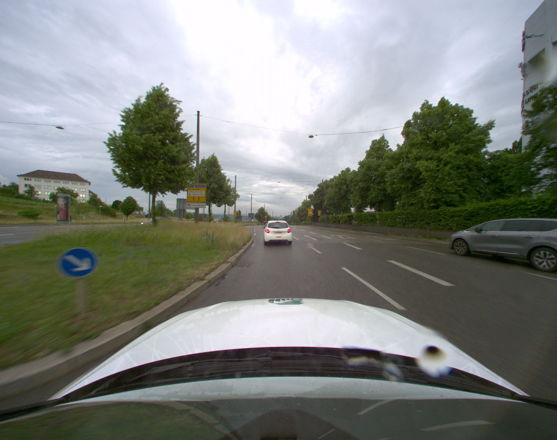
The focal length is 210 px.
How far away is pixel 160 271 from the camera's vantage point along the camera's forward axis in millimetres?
5505

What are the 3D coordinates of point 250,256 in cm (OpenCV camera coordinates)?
(-114, 151, 881)

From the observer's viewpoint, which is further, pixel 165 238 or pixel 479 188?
pixel 479 188

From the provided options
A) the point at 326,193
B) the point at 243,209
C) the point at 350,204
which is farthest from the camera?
the point at 243,209

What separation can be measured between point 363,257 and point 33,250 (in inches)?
480

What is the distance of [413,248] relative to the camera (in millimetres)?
11310

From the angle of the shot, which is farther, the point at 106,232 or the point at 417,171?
the point at 417,171

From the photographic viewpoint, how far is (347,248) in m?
11.2

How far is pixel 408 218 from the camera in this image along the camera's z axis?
66.8 feet

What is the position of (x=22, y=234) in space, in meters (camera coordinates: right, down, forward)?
(-16.97, 0.97, 14.37)

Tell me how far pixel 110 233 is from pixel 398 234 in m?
22.3

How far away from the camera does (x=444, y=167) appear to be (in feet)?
56.8

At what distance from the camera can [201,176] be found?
2760 centimetres

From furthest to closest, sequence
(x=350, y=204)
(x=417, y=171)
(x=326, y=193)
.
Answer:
(x=326, y=193) → (x=350, y=204) → (x=417, y=171)

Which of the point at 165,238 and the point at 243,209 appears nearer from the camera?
the point at 165,238

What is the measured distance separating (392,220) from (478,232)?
1451 centimetres

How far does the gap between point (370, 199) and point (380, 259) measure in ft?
72.1

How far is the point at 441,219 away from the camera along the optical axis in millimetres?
17149

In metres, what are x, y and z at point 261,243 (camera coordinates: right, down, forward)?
(-1.10, 1.50, 13.77)

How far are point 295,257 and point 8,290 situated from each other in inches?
293

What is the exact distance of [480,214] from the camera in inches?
559

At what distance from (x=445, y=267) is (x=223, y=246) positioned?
27.6 ft

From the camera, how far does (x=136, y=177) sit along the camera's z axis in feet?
44.3
